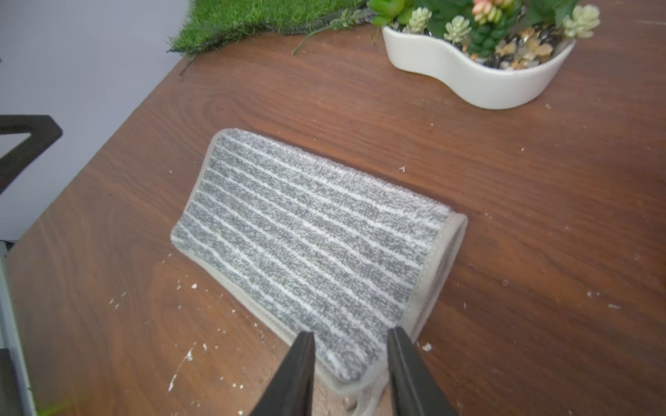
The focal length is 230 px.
Q: Give the horizontal offset in the image from the fingertips to the white succulent planter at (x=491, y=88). Measure in inches. No need to be exact.
A: right by 4 in
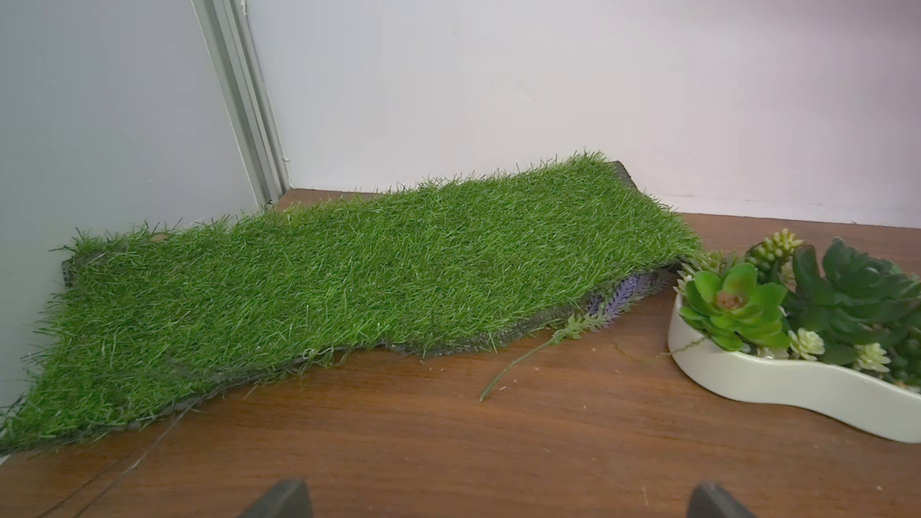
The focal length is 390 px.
Q: Give the horizontal offset in the image from the fingertips to the white succulent planter. Measure in inches. No need to be exact.
A: right by 9 in
